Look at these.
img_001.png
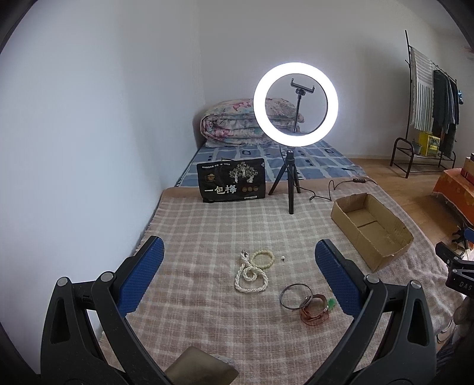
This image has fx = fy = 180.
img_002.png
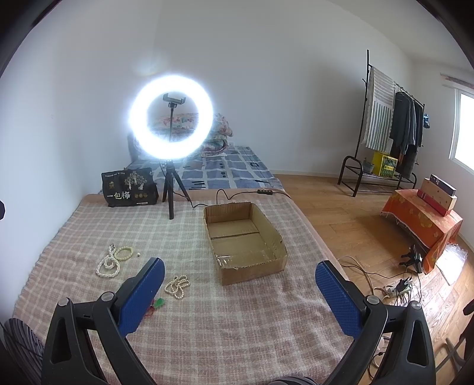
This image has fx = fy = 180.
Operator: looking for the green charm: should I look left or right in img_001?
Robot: right
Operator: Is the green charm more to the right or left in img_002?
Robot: left
